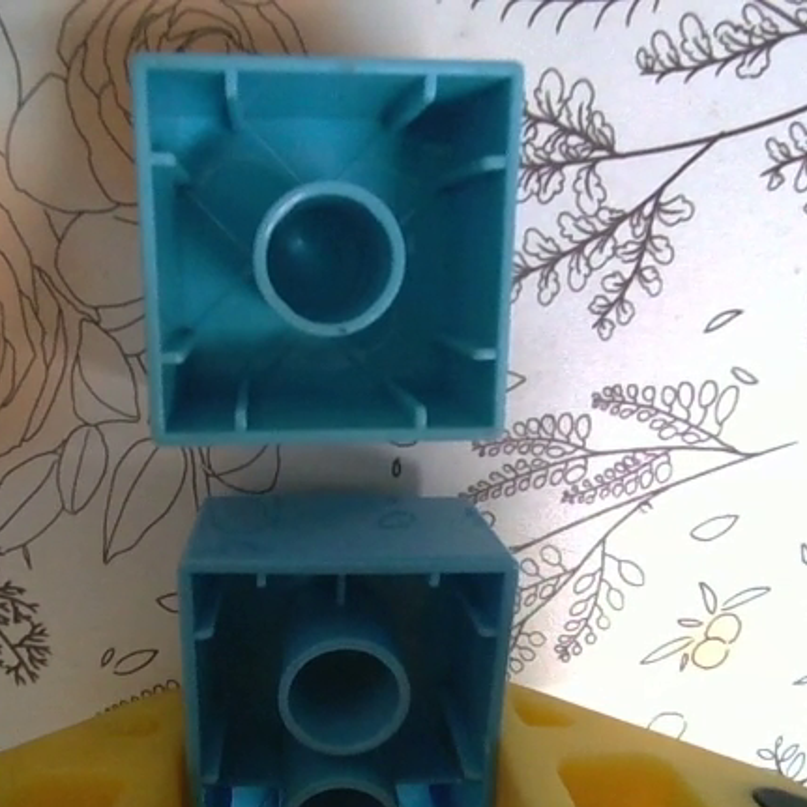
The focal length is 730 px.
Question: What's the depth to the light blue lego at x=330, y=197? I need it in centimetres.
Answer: 6.2 centimetres.

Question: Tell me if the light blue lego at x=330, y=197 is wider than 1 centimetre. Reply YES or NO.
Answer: YES.

